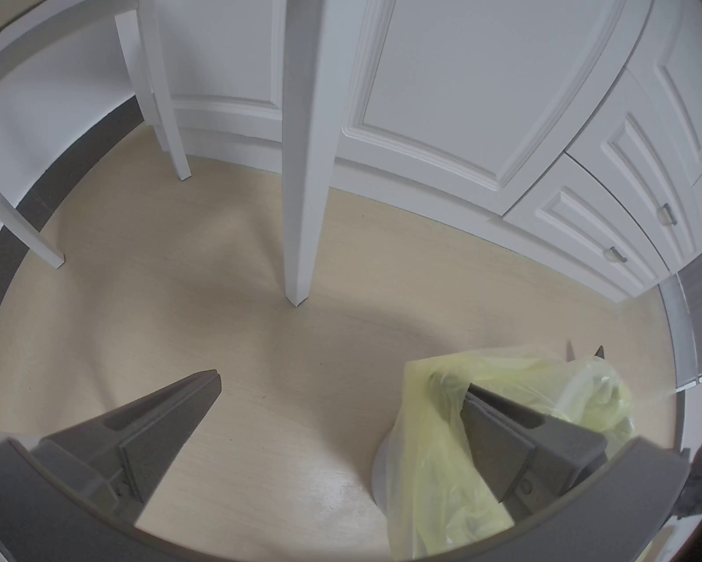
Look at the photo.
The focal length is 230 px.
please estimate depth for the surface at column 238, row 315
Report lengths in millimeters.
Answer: 306 mm
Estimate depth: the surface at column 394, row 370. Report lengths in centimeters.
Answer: 33.0 cm
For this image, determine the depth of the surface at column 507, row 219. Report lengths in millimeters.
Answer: 421 mm
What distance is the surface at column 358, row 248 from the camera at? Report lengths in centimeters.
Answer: 40.9 cm
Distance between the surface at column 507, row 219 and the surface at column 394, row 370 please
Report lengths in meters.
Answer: 0.377 m
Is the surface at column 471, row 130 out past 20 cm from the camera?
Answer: Yes
